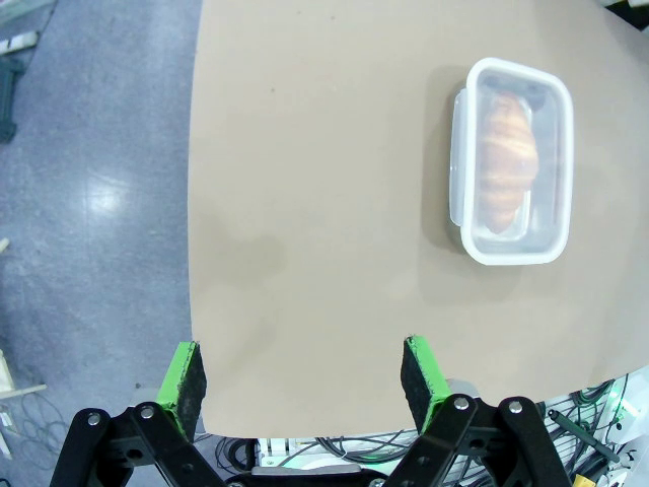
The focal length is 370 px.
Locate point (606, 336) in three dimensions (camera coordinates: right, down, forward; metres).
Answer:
(0.444, 0.138, 0.448)

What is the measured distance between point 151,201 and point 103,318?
48.1 centimetres

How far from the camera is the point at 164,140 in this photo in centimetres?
109.5

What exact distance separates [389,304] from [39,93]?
55.77 inches

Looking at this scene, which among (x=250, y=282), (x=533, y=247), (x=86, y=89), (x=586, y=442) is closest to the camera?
(x=250, y=282)

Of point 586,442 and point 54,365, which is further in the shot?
point 54,365

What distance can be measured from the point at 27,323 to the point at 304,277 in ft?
4.74

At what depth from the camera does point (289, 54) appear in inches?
12.47

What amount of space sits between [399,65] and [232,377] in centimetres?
37.0

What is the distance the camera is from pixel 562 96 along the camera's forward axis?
352 mm

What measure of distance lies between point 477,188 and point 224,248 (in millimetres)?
266

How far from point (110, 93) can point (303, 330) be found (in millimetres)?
1142

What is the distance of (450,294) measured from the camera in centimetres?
39.0

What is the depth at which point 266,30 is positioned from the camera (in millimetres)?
309

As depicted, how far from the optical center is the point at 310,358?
38.3cm

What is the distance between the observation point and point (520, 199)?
37.3 centimetres

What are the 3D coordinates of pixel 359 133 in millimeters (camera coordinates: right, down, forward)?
(34, -111, 342)

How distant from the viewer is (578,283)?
416mm

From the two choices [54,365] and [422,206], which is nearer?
[422,206]

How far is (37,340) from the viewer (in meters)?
1.15

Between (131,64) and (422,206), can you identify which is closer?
(422,206)

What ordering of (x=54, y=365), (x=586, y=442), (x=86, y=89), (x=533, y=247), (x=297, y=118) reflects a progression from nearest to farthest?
1. (x=297, y=118)
2. (x=533, y=247)
3. (x=586, y=442)
4. (x=86, y=89)
5. (x=54, y=365)

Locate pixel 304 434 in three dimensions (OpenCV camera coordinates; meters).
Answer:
(-0.024, 0.223, 0.405)
